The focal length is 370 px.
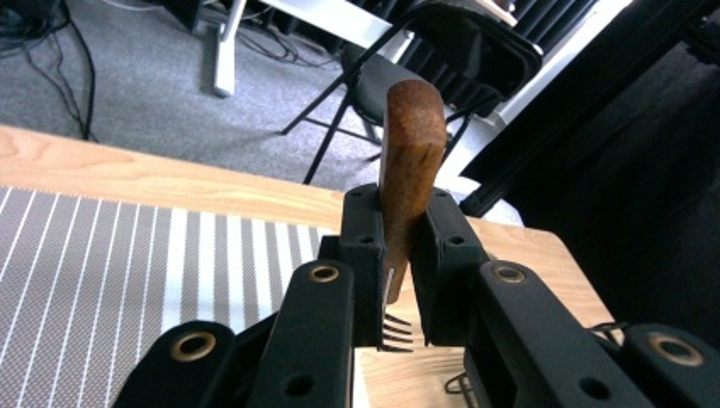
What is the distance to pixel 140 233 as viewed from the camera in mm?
280

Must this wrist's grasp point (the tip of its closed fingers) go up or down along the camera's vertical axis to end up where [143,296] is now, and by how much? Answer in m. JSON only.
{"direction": "down", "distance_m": 0.056}

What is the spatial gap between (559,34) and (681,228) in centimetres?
151.4

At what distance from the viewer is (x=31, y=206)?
0.253m

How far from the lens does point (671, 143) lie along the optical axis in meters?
1.256

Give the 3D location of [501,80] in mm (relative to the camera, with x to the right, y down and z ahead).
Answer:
(377, -329, 978)

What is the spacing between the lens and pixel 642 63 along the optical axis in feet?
3.947

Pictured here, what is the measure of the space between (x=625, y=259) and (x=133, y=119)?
5.574 feet

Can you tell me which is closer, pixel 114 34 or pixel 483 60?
pixel 483 60

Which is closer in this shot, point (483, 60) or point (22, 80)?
point (483, 60)

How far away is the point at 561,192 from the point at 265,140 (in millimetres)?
1224

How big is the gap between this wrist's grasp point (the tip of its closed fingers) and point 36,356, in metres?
0.226

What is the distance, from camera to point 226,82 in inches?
55.79

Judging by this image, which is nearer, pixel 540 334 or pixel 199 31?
pixel 540 334

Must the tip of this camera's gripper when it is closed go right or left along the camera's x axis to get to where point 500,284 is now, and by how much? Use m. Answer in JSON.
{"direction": "right", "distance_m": 0.017}

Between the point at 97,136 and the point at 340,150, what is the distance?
2.783ft

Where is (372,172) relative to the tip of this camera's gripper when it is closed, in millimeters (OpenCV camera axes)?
(45, -144, 1472)

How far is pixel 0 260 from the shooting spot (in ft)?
0.739

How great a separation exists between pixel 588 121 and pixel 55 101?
5.748 ft

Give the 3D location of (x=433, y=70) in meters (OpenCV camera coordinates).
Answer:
(0.402, -0.729, 2.004)

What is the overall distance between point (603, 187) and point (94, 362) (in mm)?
1624

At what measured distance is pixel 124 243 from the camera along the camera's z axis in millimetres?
269

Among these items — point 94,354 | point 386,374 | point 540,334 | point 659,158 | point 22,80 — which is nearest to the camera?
point 540,334

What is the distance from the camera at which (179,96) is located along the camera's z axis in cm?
129.2

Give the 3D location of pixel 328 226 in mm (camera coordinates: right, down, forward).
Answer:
(-33, 24, 390)

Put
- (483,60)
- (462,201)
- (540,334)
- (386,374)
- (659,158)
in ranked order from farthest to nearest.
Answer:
(462,201), (659,158), (483,60), (386,374), (540,334)

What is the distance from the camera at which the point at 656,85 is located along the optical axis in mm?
1312
